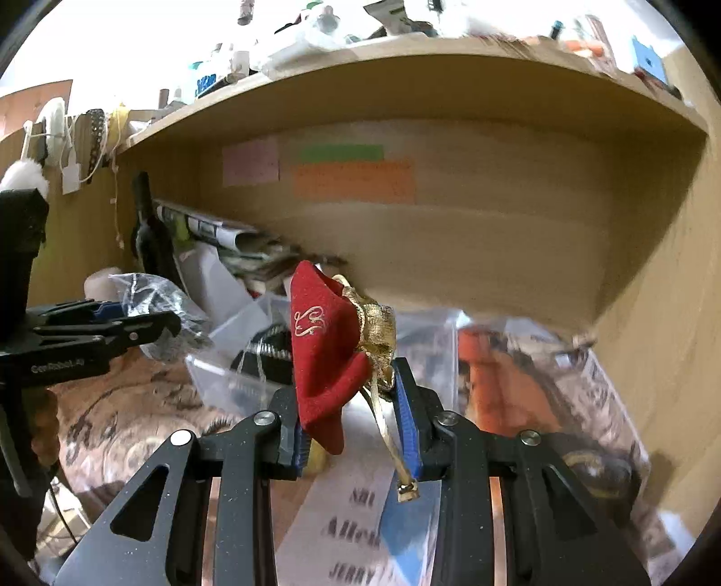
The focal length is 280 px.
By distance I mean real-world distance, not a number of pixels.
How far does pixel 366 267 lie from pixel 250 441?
15.76 inches

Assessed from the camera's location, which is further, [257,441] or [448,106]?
[448,106]

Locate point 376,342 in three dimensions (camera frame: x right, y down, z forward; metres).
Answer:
(0.010, 0.018, 0.112)

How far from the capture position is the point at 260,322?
1.184ft

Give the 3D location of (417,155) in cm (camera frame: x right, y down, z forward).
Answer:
(9.1, -20.4, 35.1)

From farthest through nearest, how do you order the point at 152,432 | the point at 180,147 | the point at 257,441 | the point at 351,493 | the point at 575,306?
the point at 180,147
the point at 575,306
the point at 152,432
the point at 351,493
the point at 257,441

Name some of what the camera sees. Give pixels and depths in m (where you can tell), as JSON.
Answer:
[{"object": "gold cord", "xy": [387, 432]}, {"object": "patterned cloth", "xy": [121, 418]}, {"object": "clear plastic box", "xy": [253, 356]}, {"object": "red velvet drawstring pouch", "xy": [326, 346]}, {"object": "bag", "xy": [162, 306], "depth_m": 0.168}]

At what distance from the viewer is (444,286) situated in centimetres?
41.2

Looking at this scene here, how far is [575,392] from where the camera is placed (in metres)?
0.270

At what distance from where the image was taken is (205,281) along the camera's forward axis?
1.274 ft

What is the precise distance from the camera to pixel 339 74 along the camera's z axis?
173 mm

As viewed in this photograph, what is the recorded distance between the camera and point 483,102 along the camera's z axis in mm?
216

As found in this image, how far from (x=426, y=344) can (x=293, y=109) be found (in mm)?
352

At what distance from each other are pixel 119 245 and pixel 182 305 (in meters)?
0.366

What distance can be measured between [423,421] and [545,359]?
0.408 m

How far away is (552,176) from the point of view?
0.924 ft

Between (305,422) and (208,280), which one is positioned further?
(208,280)

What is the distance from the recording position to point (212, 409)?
275 mm
